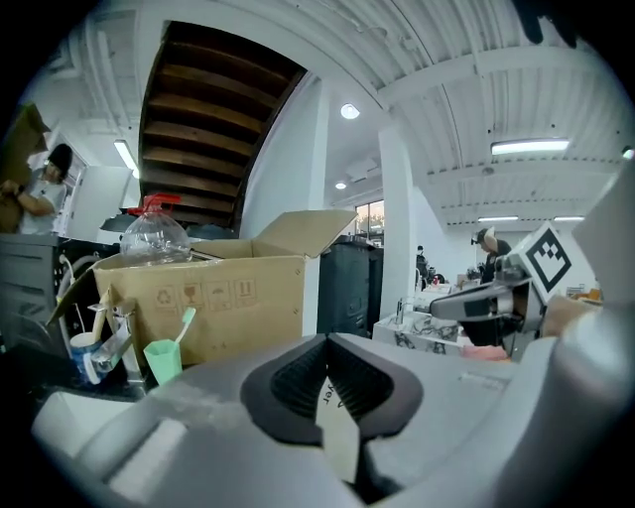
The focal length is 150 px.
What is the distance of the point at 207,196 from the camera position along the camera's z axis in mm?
1570

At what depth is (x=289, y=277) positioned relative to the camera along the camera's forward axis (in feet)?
1.28

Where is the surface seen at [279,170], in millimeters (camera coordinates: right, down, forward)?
(-345, -727, 1103)

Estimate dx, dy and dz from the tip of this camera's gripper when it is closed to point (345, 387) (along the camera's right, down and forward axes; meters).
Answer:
(0.008, 0.030, -0.031)

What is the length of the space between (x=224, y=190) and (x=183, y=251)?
157.7cm

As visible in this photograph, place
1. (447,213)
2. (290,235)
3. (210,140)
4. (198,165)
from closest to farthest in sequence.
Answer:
(290,235)
(210,140)
(198,165)
(447,213)

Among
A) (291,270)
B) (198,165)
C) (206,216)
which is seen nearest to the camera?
(291,270)

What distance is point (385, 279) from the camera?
4.081ft

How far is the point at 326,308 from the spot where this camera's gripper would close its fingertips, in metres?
0.86

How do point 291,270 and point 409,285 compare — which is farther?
point 409,285

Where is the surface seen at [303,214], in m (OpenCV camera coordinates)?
(-0.090, -0.217, 0.721)

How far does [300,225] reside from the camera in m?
0.64

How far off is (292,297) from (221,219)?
2.11 meters

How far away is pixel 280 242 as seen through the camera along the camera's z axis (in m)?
0.60

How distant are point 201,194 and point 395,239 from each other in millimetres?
2251

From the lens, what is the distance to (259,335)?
361mm

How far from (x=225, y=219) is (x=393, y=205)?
2.15m

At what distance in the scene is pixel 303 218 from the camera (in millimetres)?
681

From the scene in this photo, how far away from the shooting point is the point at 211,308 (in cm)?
28.1

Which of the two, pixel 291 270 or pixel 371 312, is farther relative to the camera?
pixel 371 312

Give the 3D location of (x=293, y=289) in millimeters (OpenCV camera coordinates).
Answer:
(-77, 85, 404)

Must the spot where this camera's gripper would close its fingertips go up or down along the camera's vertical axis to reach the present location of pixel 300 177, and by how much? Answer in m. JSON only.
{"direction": "up", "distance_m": 0.539}

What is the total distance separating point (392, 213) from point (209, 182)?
2017 mm

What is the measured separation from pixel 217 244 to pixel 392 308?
1333 millimetres

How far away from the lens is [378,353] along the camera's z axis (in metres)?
0.07

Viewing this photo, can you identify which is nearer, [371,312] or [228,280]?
[228,280]

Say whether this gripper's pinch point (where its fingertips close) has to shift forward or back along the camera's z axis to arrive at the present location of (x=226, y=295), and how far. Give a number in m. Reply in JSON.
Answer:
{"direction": "forward", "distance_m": 0.189}
